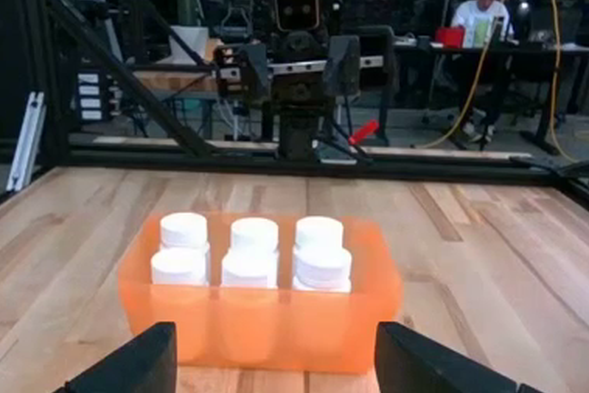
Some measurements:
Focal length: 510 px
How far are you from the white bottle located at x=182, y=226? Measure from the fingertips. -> 9.7 inches
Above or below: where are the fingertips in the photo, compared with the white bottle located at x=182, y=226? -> below
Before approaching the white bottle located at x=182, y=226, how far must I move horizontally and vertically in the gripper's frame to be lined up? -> 2.0 inches to the left, 1.6 inches down
